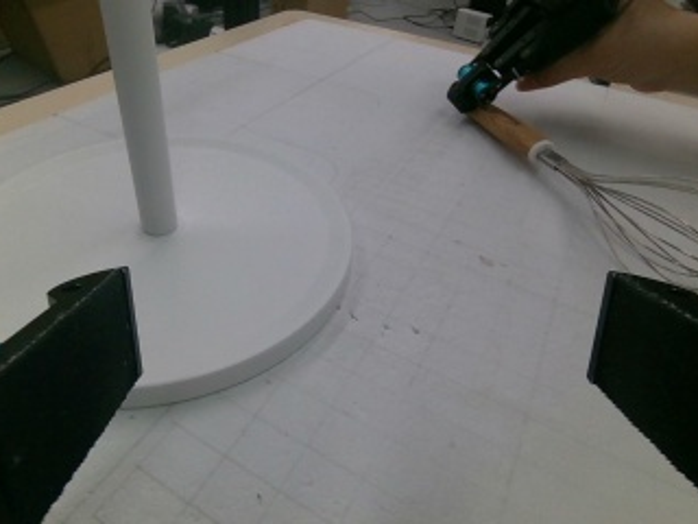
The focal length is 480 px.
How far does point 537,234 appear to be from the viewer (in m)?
0.305

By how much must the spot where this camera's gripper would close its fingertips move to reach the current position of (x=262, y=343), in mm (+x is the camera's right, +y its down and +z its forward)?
(-39, 27, 86)

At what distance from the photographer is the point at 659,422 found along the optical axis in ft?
0.253

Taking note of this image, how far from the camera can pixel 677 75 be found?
1.226 feet

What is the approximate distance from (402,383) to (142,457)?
0.353 feet

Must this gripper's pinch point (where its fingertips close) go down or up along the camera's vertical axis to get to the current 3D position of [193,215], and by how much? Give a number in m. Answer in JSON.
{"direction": "up", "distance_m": 0.034}

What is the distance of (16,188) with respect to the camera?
0.865ft

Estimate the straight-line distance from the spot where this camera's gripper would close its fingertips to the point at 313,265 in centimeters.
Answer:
13.1

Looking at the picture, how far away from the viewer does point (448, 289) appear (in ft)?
0.842

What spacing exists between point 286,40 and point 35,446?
1.909ft

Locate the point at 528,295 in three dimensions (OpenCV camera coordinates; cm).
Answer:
(9.6, 1.8, 26.0)

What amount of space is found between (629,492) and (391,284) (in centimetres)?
13.1

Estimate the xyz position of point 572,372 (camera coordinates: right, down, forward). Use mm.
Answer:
(102, 51, 224)

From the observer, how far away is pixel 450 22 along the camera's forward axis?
3321 millimetres

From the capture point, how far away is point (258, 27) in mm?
609

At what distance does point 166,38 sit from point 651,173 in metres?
2.375

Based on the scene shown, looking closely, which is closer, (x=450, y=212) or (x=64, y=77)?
(x=450, y=212)

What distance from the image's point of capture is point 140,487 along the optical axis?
0.159 m

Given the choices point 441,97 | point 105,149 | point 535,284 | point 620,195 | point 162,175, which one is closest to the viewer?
point 162,175

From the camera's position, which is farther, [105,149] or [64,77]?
[64,77]

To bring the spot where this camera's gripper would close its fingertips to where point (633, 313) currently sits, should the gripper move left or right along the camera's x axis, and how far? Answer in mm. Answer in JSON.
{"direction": "right", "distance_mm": 46}

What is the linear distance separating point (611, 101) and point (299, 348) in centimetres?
46.8

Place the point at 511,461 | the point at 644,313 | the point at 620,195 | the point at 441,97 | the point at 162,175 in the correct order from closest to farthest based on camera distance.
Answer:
the point at 644,313 < the point at 511,461 < the point at 162,175 < the point at 620,195 < the point at 441,97

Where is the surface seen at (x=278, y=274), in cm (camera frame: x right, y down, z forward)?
(-3.6, 0.6, 23.5)

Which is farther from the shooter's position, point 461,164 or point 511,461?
point 461,164

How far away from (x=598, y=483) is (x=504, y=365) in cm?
5.7

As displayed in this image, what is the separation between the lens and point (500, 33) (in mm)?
405
